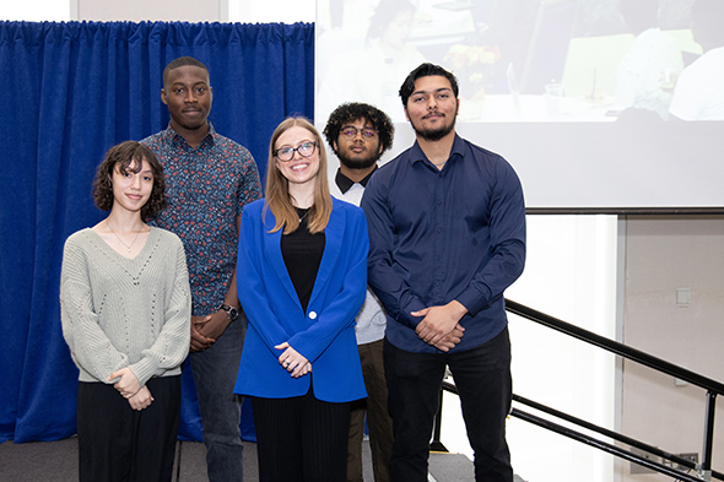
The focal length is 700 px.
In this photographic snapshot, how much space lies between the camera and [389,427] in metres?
2.37

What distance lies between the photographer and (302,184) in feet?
6.67

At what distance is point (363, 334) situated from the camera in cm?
234

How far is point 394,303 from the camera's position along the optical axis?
82.7 inches

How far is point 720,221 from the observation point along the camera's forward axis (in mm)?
4703

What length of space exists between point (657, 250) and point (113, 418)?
3857 millimetres

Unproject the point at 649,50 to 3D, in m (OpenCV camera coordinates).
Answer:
(1.34, -0.88, 3.47)

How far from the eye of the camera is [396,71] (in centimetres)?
331

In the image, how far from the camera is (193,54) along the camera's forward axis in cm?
423

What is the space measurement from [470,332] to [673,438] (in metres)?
3.26

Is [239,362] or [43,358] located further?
[43,358]

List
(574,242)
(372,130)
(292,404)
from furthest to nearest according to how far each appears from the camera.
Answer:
1. (574,242)
2. (372,130)
3. (292,404)

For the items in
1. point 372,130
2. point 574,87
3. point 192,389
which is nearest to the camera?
point 372,130

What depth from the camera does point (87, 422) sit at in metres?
1.83

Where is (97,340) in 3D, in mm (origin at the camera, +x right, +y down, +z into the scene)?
(-706, 264, 1812)

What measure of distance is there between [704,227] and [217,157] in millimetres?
3554

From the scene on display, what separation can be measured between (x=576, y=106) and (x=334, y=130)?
1.32 meters

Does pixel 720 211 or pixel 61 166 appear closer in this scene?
pixel 720 211

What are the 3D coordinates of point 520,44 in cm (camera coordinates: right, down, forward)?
(73, -91, 341)

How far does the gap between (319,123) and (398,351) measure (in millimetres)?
1496

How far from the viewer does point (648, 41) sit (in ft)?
11.4

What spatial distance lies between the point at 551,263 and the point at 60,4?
3615mm

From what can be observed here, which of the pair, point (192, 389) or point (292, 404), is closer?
point (292, 404)
